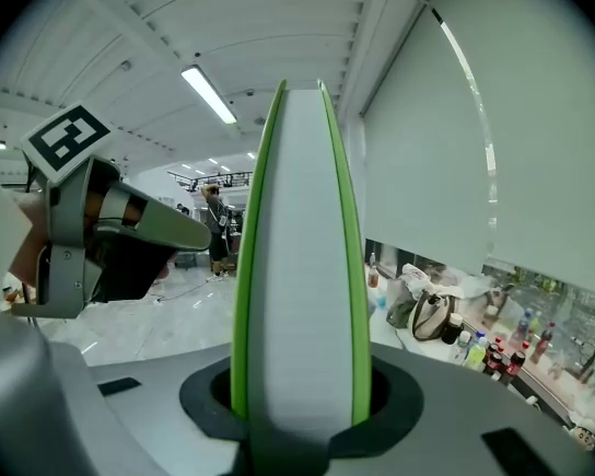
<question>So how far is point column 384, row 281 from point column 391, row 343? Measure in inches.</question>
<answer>33.6 in</answer>
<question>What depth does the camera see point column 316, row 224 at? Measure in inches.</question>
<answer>2.4 in</answer>
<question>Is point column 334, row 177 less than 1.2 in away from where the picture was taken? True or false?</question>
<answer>false</answer>
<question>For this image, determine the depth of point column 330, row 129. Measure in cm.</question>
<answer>8.7 cm</answer>
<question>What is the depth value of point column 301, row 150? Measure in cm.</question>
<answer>7.8 cm</answer>
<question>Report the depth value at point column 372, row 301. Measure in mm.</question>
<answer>1161 mm</answer>
